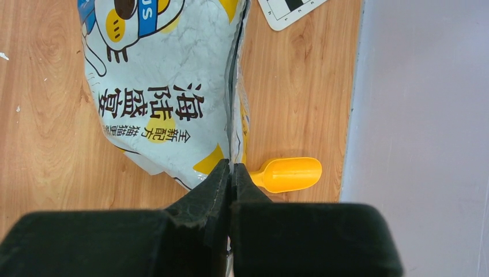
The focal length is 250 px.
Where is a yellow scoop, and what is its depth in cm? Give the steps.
Position in the image: (289, 174)
Edges: (284, 158), (288, 191)
Size in pixels = √((288 − 284)² + (191 − 158)²) = 33 px
Physical size ≈ 5.8 cm
Distance = focal length × physical size / size in pixels = 250 × 5.8 / 33 = 43.9 cm
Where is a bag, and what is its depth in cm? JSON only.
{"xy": [162, 44], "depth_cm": 16.3}
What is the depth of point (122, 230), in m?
0.03
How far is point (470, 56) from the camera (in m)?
0.39
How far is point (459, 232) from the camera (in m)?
0.38
